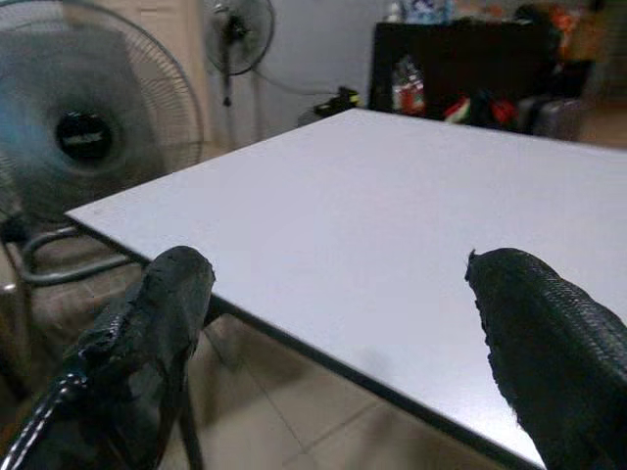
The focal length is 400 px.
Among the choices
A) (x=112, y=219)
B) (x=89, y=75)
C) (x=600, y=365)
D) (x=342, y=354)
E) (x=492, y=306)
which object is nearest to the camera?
(x=600, y=365)

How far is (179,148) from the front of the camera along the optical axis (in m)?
0.851

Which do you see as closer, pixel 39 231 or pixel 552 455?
pixel 552 455

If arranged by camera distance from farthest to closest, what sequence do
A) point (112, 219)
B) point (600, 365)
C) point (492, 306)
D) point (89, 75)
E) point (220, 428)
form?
point (220, 428), point (89, 75), point (112, 219), point (492, 306), point (600, 365)

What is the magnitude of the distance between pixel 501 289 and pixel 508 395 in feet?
0.073

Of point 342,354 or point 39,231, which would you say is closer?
point 342,354

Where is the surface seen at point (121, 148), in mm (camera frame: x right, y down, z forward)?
(-376, -162, 782)

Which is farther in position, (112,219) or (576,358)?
(112,219)

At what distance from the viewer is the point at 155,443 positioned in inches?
2.69

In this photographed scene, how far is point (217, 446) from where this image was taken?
2.868ft

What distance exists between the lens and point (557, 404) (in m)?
0.068

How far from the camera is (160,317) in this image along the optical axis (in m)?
0.073

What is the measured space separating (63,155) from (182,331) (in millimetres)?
817

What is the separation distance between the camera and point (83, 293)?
29.41 inches

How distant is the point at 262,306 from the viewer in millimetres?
320

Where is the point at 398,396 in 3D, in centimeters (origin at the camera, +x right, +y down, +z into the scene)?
(5.3, 10.2, 24.3)

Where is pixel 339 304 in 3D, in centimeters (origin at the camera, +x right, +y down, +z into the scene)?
(2.2, 6.0, 32.1)

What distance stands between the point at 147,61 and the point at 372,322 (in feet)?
2.391

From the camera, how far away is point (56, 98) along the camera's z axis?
713 millimetres

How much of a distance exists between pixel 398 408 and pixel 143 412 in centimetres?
21.1

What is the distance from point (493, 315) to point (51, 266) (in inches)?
36.08

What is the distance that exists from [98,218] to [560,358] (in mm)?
491

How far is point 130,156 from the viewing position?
2.610 ft
